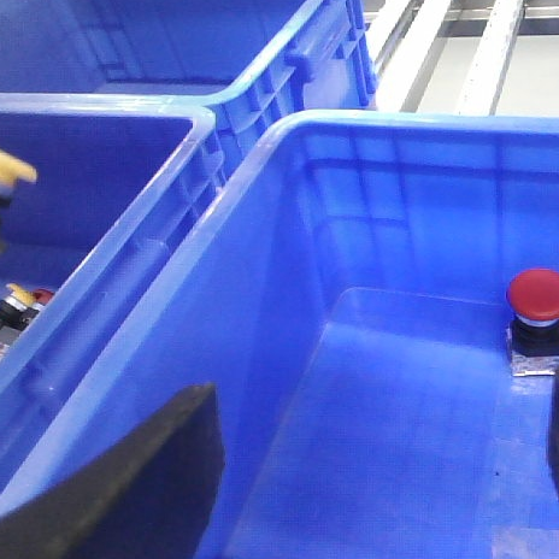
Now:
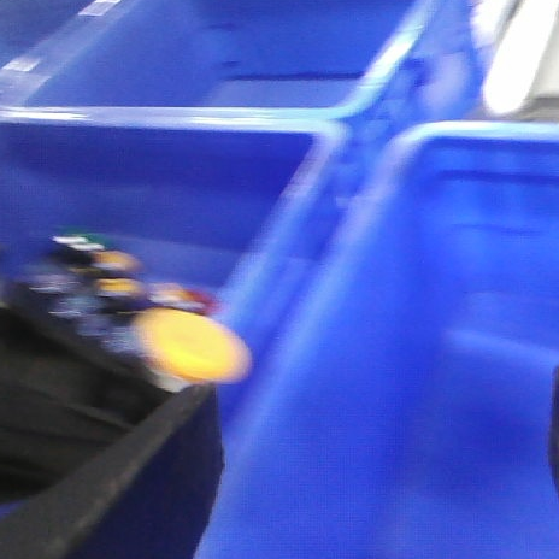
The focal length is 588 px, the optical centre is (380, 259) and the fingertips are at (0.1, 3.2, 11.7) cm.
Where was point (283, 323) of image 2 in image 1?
[130, 310]
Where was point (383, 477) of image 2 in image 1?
[241, 474]
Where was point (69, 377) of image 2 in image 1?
out of view
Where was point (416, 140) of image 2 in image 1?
[288, 125]
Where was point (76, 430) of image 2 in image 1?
out of view
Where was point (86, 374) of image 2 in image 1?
out of view
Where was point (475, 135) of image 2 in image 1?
[347, 122]
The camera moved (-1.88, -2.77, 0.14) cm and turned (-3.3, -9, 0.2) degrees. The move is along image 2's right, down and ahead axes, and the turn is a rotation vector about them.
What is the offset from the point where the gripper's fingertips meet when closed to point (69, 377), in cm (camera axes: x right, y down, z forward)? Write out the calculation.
Match in image 1: out of view, so can't triangulate
Estimated depth ≈ 22.8 cm
Right of the camera ≈ -11.9 cm
Down from the camera ≈ 4.5 cm
From the fingertips = (right, down, depth) - fingertips = (-11.9, 4.5, 22.8) - (0.1, 3.2, 11.7) = (-12.0, 1.3, 11.1) cm
Between the fingers? no
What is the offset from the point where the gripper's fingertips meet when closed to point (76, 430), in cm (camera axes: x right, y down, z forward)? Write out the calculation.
Match in image 1: out of view, so can't triangulate
Estimated depth ≈ 21.9 cm
Right of the camera = (x - centre x) · depth / focal length = (76 - 380) · 21.9 / 588 = -11.3 cm
Down from the camera = (y - centre y) · depth / focal length = (430 - 259) · 21.9 / 588 = 6.4 cm
From the fingertips = (right, down, depth) - fingertips = (-11.3, 6.4, 21.9) - (0.1, 3.2, 11.7) = (-11.4, 3.2, 10.2) cm
Between the fingers? no
